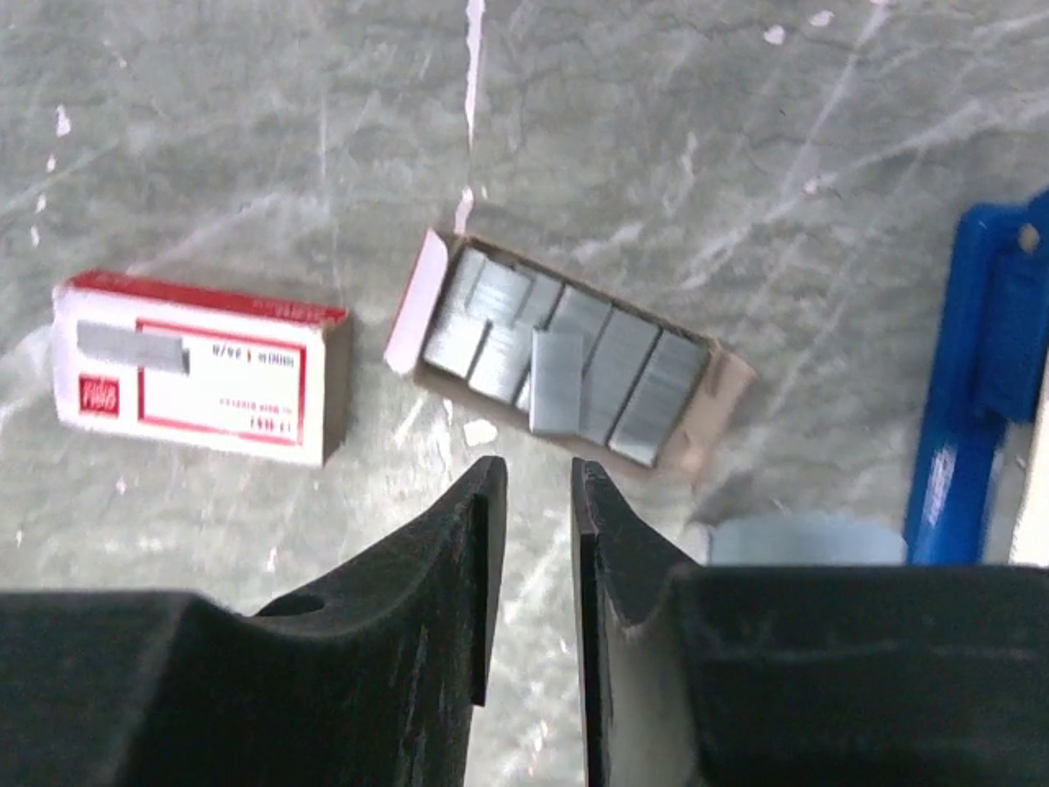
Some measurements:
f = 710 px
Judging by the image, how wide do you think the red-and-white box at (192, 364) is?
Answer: 1.6 inches.
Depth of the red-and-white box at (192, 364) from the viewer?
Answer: 6.9 inches.
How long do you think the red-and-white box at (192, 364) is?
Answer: 2.8 inches.
